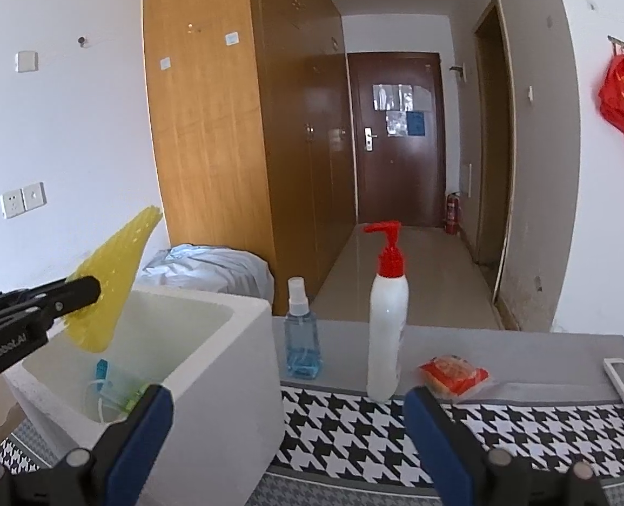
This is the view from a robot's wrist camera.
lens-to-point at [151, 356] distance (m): 0.31
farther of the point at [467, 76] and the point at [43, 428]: point at [467, 76]
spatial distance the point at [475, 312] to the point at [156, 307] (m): 2.06
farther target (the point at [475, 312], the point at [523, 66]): point at [475, 312]
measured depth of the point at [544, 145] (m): 1.22
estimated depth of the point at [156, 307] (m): 0.29
